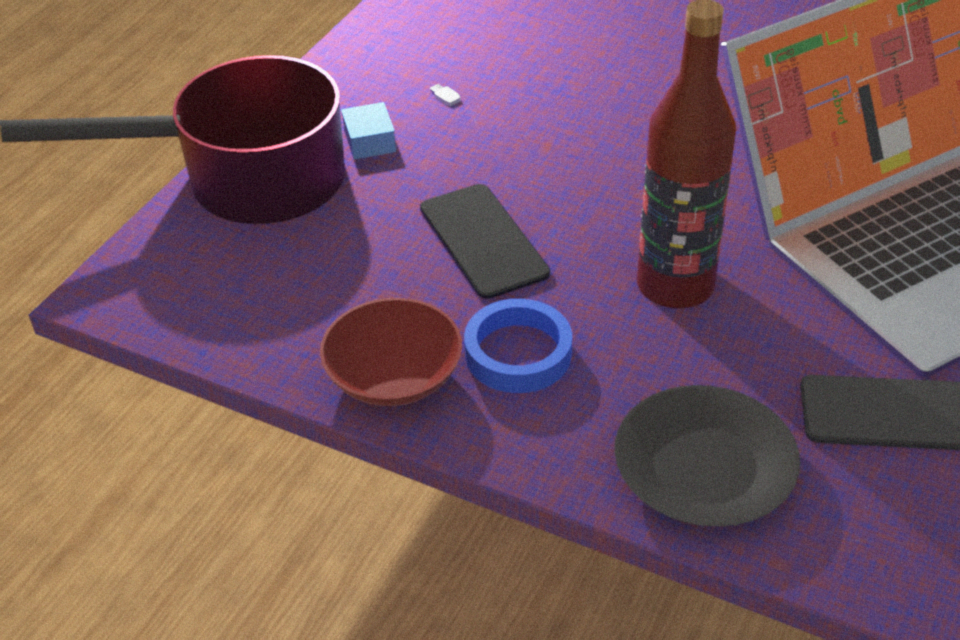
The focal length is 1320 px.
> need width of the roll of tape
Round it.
~0.1 m
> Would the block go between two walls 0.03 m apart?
no
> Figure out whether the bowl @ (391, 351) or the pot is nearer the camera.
the bowl
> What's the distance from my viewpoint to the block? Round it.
~1.4 m
